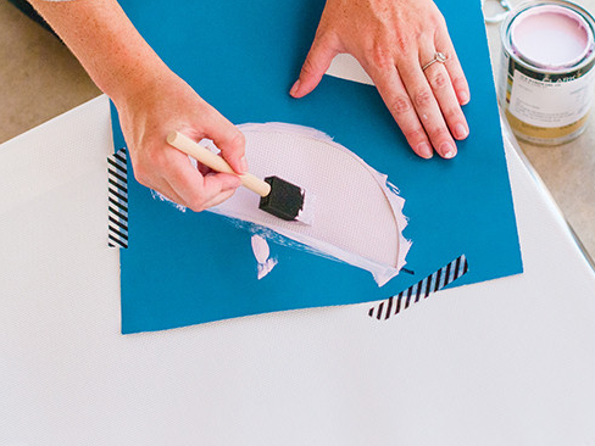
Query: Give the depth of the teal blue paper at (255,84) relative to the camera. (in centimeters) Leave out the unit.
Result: 105.4
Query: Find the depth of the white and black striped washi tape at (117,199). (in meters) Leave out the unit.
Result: 1.039
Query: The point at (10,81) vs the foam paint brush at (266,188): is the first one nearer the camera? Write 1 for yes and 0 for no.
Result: 0
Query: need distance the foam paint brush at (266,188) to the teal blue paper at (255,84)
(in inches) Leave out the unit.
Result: 4.6
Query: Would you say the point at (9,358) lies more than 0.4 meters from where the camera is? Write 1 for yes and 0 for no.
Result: 1
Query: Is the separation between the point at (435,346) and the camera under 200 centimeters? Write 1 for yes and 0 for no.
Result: 1
